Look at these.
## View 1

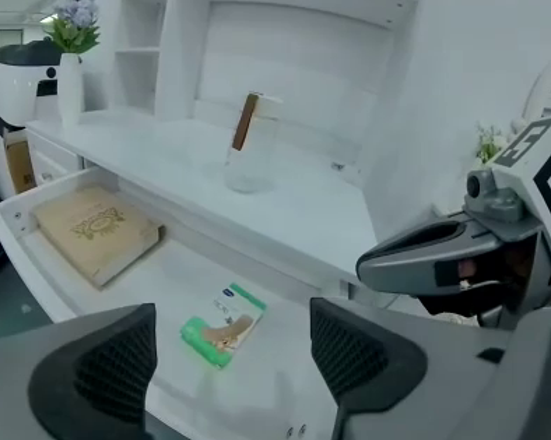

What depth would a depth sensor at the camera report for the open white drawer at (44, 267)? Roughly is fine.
approximately 0.21 metres
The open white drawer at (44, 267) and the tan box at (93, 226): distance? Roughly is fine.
approximately 0.11 metres
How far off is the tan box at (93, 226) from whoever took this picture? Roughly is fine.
approximately 0.27 metres
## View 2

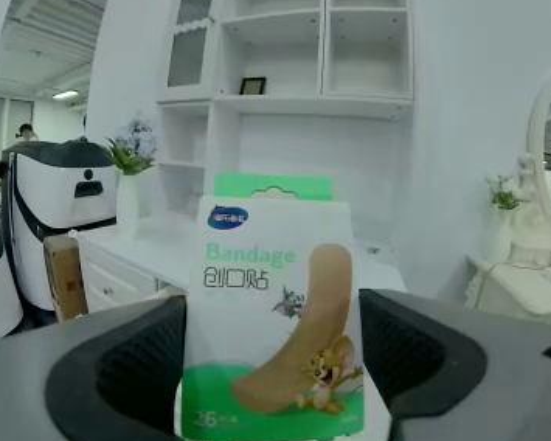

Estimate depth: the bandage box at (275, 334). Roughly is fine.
approximately 0.09 metres
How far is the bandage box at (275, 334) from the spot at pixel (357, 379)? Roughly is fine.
approximately 0.04 metres
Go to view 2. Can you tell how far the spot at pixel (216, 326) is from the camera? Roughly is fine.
approximately 0.09 metres
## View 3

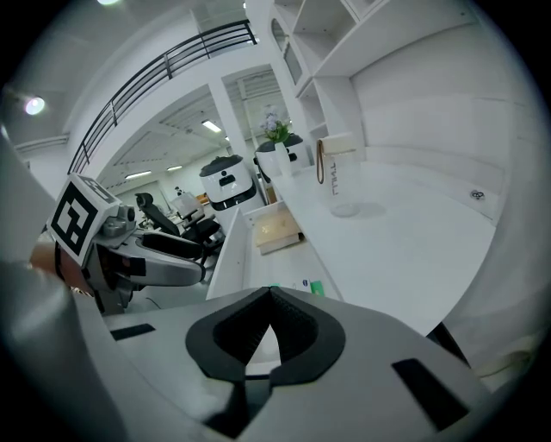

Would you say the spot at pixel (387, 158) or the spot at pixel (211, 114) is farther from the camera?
the spot at pixel (211, 114)
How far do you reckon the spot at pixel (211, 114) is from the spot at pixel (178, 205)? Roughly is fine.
approximately 2.67 metres
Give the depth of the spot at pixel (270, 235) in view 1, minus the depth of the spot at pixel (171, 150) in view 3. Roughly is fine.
-2.98 metres
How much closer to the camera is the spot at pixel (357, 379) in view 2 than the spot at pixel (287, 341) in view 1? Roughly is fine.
0.21 metres
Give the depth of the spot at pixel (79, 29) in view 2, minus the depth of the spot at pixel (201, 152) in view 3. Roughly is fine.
-2.05 metres
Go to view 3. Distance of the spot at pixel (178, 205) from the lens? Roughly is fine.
approximately 1.60 metres
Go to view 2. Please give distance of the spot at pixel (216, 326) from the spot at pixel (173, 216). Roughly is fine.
approximately 1.05 metres
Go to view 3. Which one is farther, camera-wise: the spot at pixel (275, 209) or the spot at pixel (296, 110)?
the spot at pixel (296, 110)
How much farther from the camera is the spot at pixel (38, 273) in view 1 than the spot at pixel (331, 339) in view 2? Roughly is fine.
0.04 metres
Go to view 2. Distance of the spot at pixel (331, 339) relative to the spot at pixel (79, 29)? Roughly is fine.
approximately 3.62 metres
